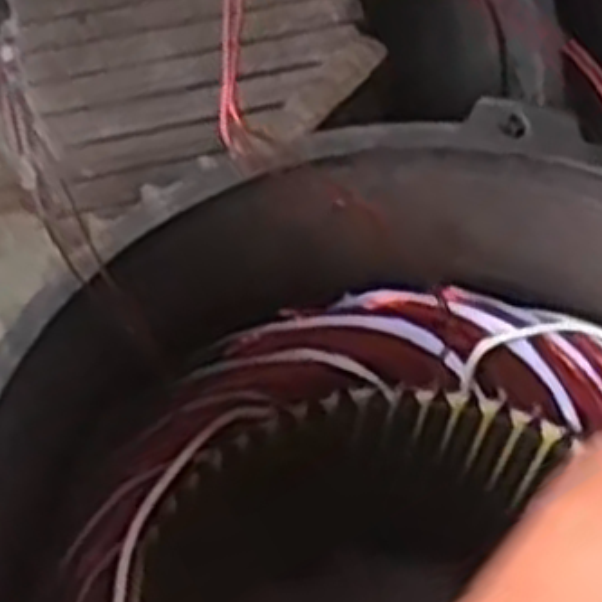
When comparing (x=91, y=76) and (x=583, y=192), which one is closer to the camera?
(x=583, y=192)

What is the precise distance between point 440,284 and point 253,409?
9.5cm

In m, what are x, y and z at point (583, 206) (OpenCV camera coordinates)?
(0.111, -0.037, 0.520)

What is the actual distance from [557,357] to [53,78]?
40.0 centimetres

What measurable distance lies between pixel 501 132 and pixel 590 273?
0.082m

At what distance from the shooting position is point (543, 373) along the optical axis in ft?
1.823

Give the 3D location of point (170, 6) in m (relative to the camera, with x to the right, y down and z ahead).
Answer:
(-0.082, -0.185, 0.824)

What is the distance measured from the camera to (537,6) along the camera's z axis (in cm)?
86.5

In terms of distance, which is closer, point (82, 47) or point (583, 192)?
point (583, 192)

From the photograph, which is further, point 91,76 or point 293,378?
point 91,76

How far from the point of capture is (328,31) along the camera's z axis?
834mm

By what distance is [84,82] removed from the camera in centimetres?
81.0

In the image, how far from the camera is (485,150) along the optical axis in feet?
1.634

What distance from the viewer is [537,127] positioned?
1.644ft

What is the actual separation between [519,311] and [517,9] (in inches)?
15.50

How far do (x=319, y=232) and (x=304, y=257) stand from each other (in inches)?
0.65

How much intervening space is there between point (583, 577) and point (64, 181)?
0.608m

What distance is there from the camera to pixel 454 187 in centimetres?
51.7

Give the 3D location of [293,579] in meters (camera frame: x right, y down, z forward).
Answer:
(-0.004, 0.165, 0.769)

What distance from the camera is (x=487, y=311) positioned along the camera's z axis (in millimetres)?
553

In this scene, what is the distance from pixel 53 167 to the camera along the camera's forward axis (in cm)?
80.4
